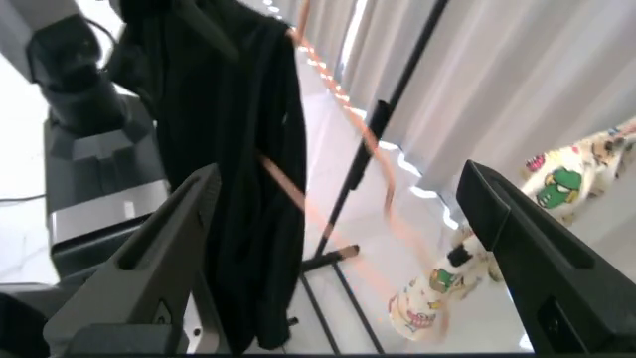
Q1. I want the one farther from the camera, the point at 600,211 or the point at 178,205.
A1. The point at 600,211

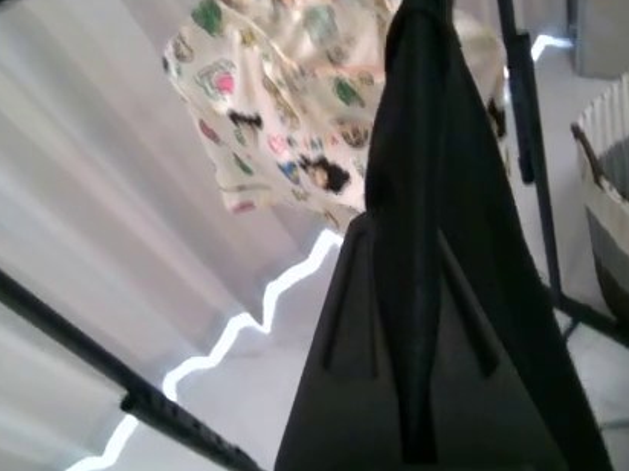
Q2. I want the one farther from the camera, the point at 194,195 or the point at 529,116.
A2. The point at 194,195

